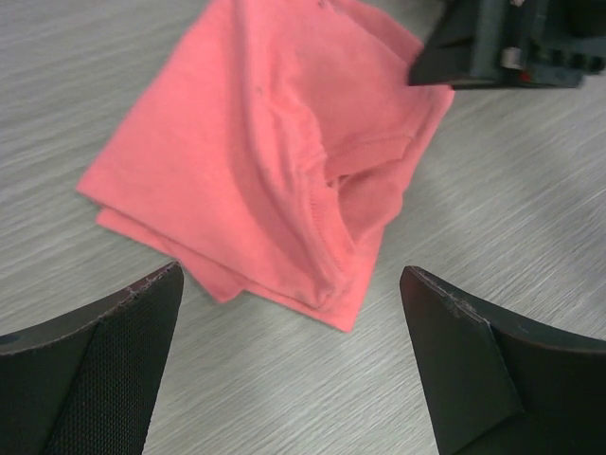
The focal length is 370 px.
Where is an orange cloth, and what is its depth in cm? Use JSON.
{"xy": [261, 161], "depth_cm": 24.5}
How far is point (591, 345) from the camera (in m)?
0.070
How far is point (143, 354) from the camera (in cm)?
11.2
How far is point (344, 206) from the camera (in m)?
0.285
